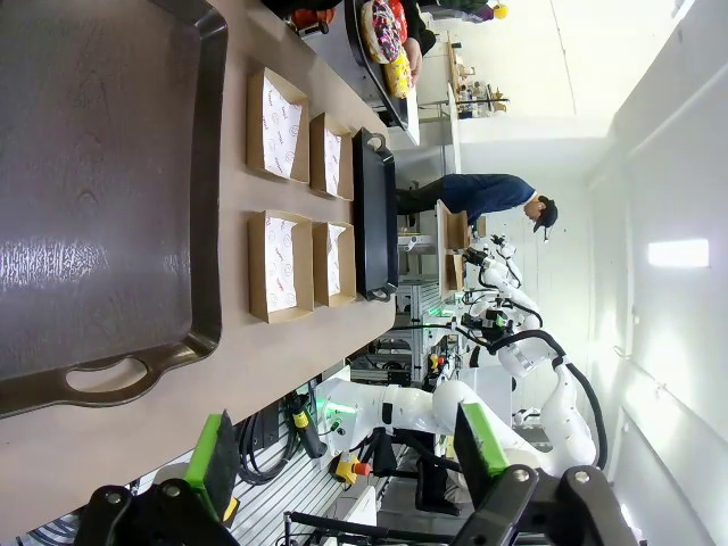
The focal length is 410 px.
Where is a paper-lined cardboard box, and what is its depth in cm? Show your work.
Pixel: (342, 253)
Edges: (332, 222), (335, 305)
Apparent size = sqrt((335 - 332)^2 + (305 - 222)^2) = 83 px
Actual size ≈ 15.3 cm
Distance from the camera = focal length * actual size / apparent size = 410 * 15.3 / 83 = 75.6 cm
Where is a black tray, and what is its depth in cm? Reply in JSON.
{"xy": [112, 82], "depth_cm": 28.5}
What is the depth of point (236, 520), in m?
0.657
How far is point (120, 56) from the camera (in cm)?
28.7
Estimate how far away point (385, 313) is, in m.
1.080
